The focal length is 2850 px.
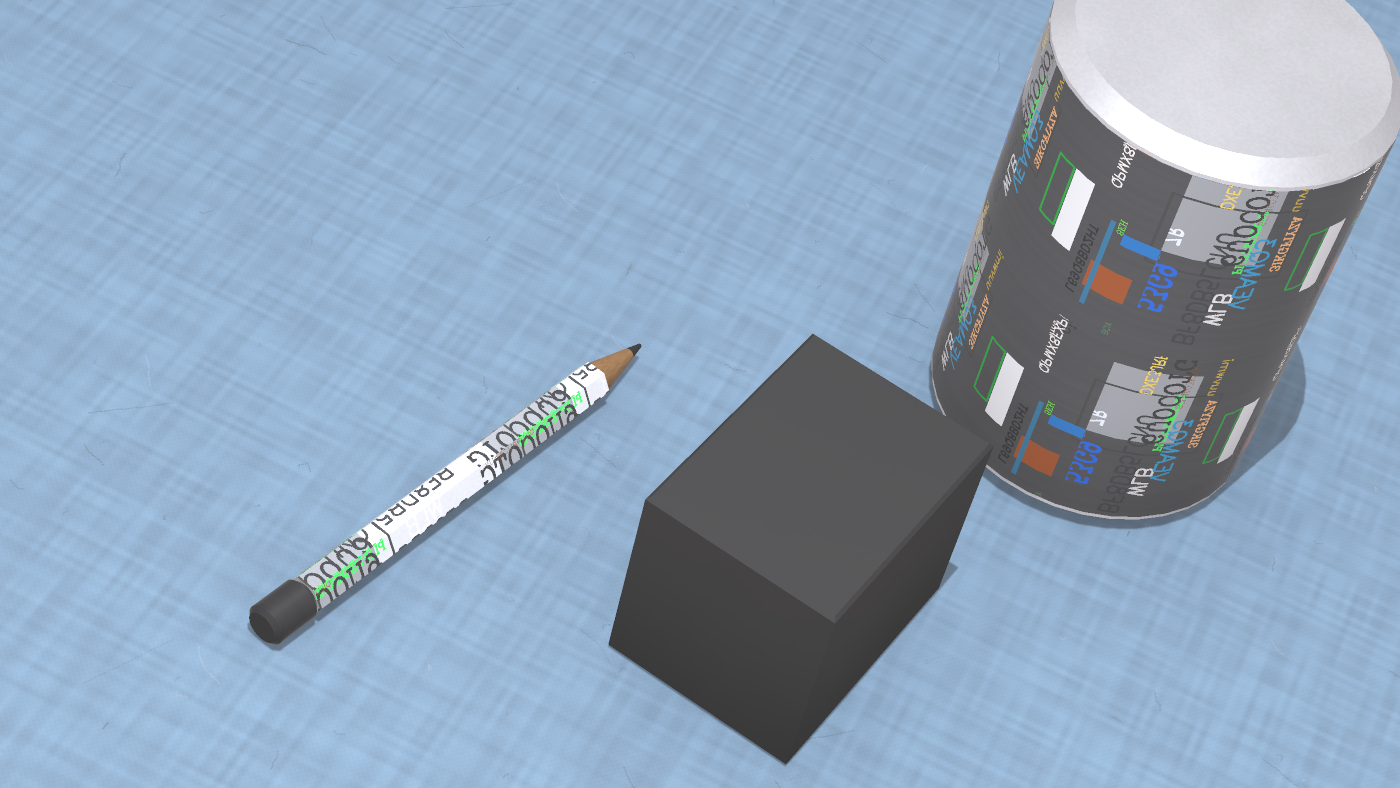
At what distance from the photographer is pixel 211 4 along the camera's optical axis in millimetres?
692

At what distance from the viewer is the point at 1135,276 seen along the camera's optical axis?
0.574 meters

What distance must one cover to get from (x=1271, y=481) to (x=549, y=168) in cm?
18.3

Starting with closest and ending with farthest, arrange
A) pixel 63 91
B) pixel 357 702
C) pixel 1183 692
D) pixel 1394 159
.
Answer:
pixel 357 702
pixel 1183 692
pixel 63 91
pixel 1394 159

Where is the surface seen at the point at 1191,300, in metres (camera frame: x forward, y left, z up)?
(0.575, -0.099, 0.019)

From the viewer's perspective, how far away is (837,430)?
1.864ft

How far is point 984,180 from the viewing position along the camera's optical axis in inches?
27.53

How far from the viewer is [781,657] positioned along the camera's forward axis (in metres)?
0.551

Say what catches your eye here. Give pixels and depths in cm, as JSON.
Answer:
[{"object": "box", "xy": [796, 545], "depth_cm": 54.6}, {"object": "can", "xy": [1159, 241], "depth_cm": 56.5}]

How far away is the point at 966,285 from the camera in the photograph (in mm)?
621

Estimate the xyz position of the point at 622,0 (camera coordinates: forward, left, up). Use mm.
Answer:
(721, 20, 100)

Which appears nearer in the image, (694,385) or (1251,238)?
(1251,238)

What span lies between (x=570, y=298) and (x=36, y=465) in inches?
5.05

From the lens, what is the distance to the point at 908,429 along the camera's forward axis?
57.2 centimetres

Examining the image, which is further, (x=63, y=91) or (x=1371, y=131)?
(x=63, y=91)

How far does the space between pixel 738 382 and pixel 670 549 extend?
9.4cm

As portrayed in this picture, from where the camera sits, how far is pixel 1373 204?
2.360 feet

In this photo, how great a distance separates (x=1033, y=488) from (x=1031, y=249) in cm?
6.2
